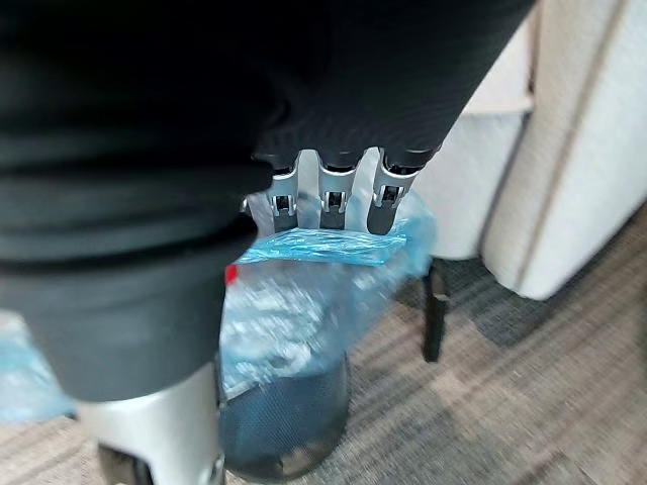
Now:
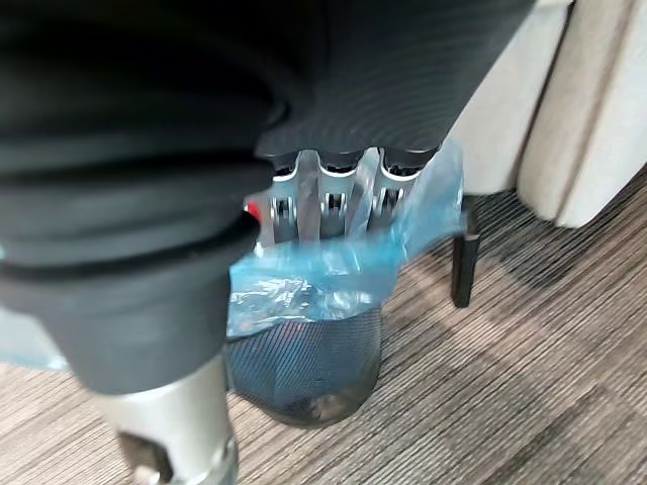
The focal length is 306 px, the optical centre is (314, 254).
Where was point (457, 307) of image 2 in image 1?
[426, 361]
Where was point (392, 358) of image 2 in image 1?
[359, 410]
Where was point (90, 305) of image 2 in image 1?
moved
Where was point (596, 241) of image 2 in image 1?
[561, 303]
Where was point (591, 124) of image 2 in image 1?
[544, 216]
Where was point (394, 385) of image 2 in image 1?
[358, 440]
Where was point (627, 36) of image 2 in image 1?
[577, 146]
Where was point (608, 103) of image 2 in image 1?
[559, 200]
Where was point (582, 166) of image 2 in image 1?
[537, 249]
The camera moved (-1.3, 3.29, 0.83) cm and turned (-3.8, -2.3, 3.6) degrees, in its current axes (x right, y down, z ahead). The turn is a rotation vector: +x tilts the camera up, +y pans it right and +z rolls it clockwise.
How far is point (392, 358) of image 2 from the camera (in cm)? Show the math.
Match in image 1: (359, 410)
Lens distortion: small
Corrected for the turn = (359, 410) rotated by (3.8, 2.3, -3.6) degrees = (379, 383)
Disparity in y = 383 - 358 = 25 px
Pixels from centre = 383 - 254 = 129 px
Depth = (focal length × move down - pixels from centre × move ahead) / disparity = (306 × 3.29 - 129 × 0.83) / 25 = (1006.74 - 107.07) / 25 = 899.67 / 25 = 36.0 cm
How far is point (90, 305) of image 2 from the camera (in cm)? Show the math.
Match in image 1: it moved, so can't triangulate
Estimated depth ≈ 5.5 cm
